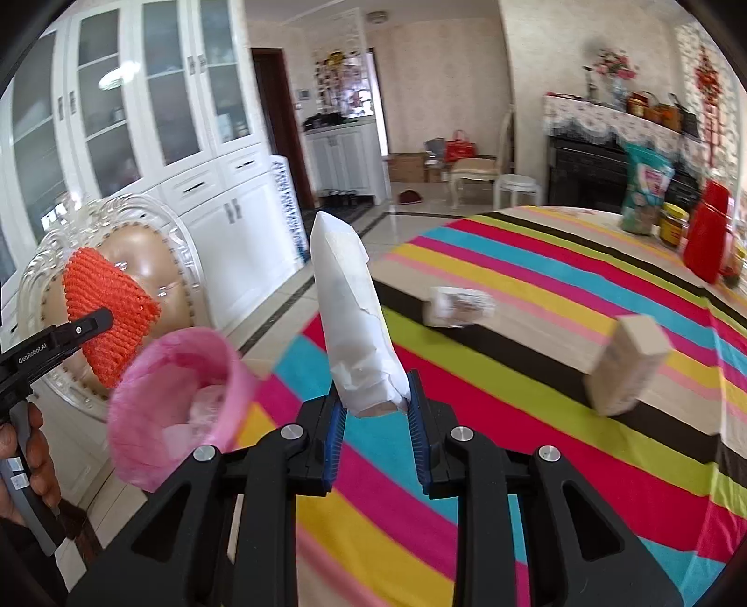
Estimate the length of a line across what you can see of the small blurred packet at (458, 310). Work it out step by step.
Real size ~ 4.7 cm
Edge pixels: (458, 327), (459, 287)
Size in the image = sqrt((459 - 458)**2 + (327 - 287)**2) = 40 px
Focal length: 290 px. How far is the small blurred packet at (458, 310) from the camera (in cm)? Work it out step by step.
Depth = focal length * real size / size in the image = 290 * 4.7 / 40 = 34.1 cm
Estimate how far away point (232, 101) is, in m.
1.23
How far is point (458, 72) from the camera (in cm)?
271.9
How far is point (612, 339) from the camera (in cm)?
21.0
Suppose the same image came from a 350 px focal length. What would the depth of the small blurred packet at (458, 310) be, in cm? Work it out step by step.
Depth = focal length * real size / size in the image = 350 * 4.7 / 40 = 41.1 cm
